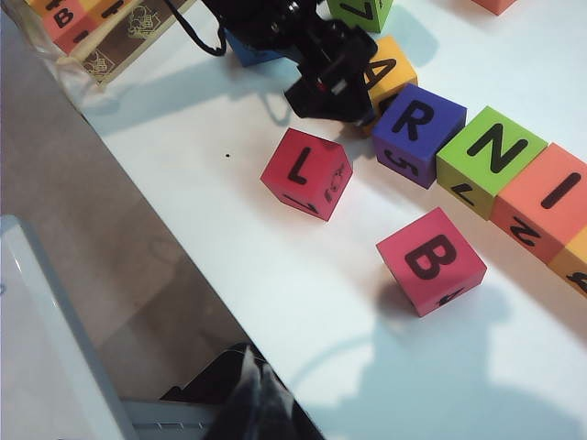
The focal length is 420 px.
1. Is the purple block located at (420, 121) closer to the image's left edge than to its right edge?
no
2. Were the blue block located at (249, 57) swapped with the orange block located at (541, 208), would the blue block located at (249, 57) move toward the left side of the frame?
no
3. Which side of the orange block located at (541, 208) needs a block so the blue block located at (249, 57) can't slide sideways into it, right or left, from the camera's view?
left
4. Which direction of camera yaw, left or right, would take the green block located at (481, 159) farther from the middle of the image?
left
5. Which half, bottom or top, does the purple block located at (420, 121) occupy after the frame is given a three-quarter turn anticlockwise?
bottom
